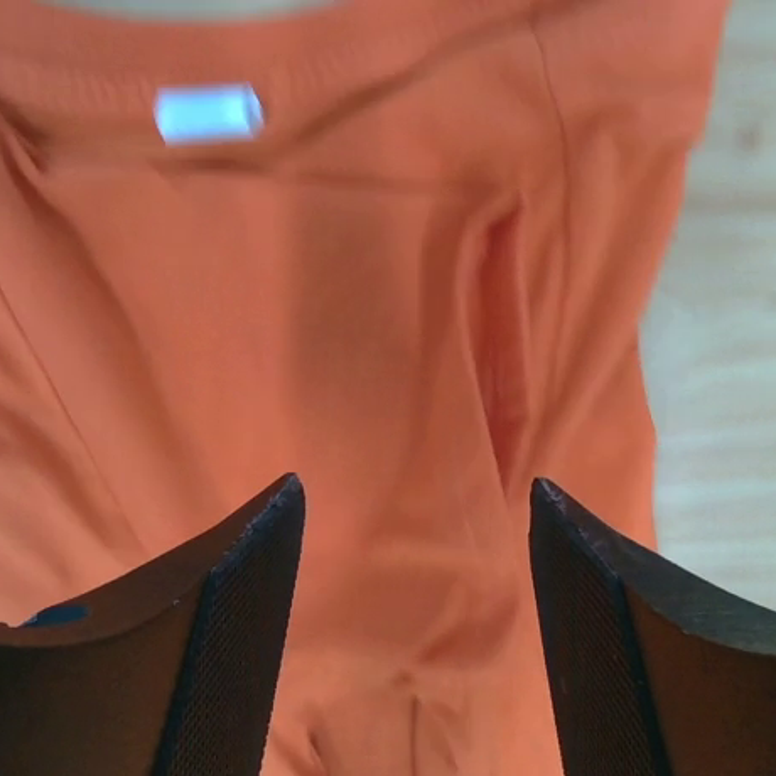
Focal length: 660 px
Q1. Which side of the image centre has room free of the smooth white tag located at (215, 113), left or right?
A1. right

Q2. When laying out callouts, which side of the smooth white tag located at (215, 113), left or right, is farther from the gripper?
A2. left

